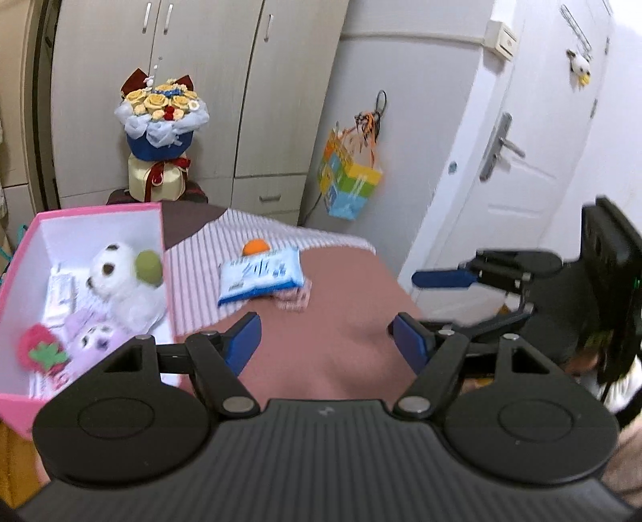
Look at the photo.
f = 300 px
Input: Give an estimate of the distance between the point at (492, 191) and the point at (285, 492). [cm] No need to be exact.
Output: 100 cm
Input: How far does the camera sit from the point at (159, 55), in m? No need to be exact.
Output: 0.69 m
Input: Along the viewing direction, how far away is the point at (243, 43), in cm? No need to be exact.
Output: 81 cm
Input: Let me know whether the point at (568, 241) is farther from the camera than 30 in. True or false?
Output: true
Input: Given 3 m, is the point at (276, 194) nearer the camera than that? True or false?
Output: true
